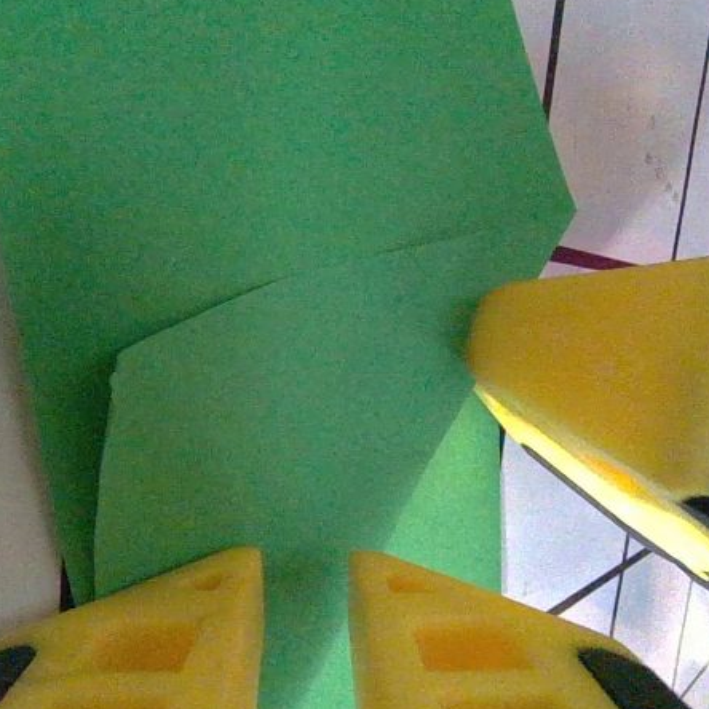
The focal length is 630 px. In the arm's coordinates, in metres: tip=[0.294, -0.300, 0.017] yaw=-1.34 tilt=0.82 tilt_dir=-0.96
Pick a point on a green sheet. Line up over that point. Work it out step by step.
Green sheet: at (203, 131)
Spot straight below the gripper: (280, 567)
Error right in the image ≈ -0.012 m
Error up in the image ≈ 0.062 m
Image right, in the arm's axes = (cos(yaw), sin(yaw)) = (cos(-1.34), sin(-1.34)) = (0.229, -0.973)
Image up, in the arm's axes = (-sin(yaw), cos(yaw)) = (0.973, 0.229)
Move = error right × image right + error up × image up = -0.012 × (0.229, -0.973) + 0.062 × (0.973, 0.229) = (0.058, 0.026) m
Target = tip + move = (0.294, -0.300) + (0.058, 0.026) = (0.352, -0.274) m
Length of the move = √(0.058² + 0.026²) = 0.064 m
Lined up before the move (within 0.02 m)? 0.064 ≥ 0.02, so no
